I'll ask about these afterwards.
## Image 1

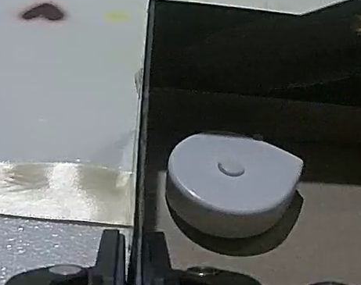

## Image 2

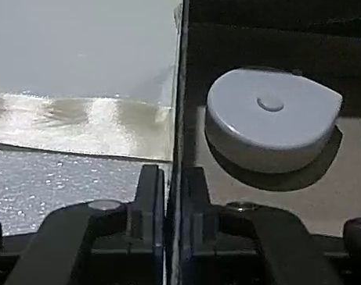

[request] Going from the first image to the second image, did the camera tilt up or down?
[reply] Down
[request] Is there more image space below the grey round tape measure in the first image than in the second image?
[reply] No
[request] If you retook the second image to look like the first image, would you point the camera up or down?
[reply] Up
